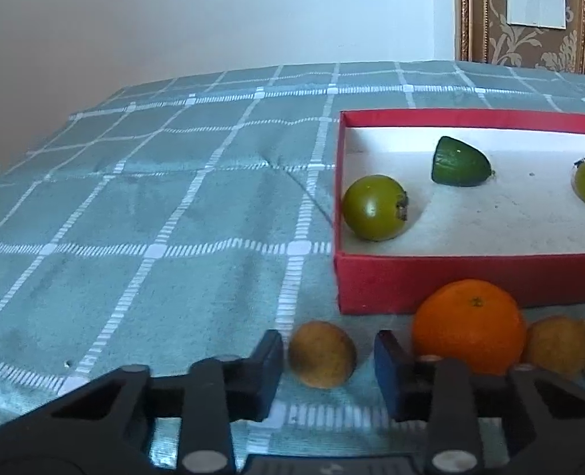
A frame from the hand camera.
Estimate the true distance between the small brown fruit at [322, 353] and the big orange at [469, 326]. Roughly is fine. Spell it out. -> five centimetres
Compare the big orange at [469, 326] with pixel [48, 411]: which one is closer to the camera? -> pixel [48, 411]
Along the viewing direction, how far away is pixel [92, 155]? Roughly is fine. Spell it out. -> forty centimetres
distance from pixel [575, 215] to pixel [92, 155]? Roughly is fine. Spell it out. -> forty-three centimetres
